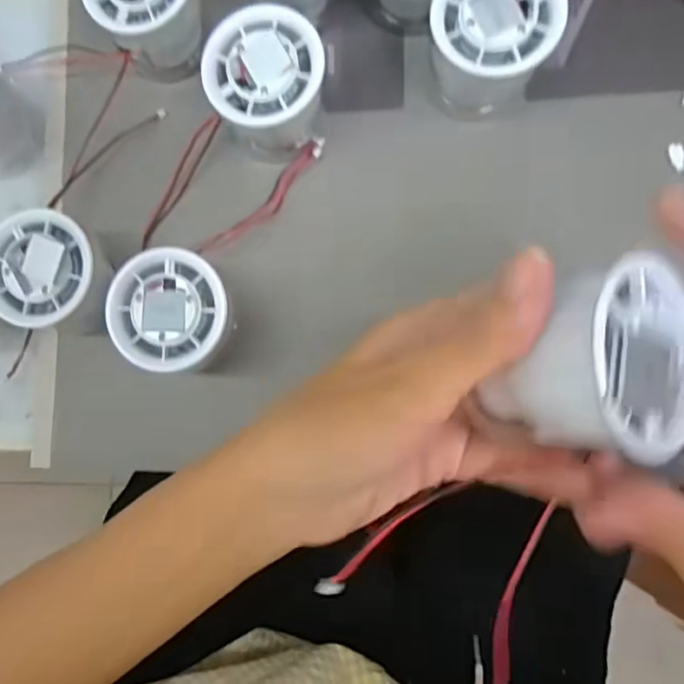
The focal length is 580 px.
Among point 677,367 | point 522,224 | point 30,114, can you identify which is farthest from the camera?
point 30,114

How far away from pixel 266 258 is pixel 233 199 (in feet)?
0.157

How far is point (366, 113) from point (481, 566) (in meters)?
0.355

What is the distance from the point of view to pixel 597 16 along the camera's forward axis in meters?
0.323

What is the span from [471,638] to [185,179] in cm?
39.2

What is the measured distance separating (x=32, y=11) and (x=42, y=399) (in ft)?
0.773

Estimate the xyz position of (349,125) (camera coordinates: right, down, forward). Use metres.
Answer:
(0.002, -0.120, 0.319)

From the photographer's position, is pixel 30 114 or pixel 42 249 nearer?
pixel 42 249

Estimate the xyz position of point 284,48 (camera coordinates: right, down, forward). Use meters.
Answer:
(-0.029, -0.137, 0.266)

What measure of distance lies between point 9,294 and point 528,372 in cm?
23.7

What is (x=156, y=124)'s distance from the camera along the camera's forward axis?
324 millimetres

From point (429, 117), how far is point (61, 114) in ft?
0.702

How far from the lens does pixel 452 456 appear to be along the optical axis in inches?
8.68

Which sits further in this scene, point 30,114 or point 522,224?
point 30,114

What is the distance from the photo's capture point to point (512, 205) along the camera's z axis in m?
0.293

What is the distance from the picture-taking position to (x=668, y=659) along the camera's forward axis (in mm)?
534

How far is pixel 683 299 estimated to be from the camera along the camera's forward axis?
190 mm

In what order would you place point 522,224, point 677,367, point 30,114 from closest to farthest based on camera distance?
point 677,367 < point 522,224 < point 30,114

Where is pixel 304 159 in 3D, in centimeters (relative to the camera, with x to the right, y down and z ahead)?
(-2.3, -10.0, 31.6)

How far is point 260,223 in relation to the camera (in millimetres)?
312

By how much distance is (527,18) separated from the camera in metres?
0.269

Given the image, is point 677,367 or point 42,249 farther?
point 42,249

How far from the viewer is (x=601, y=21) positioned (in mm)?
324
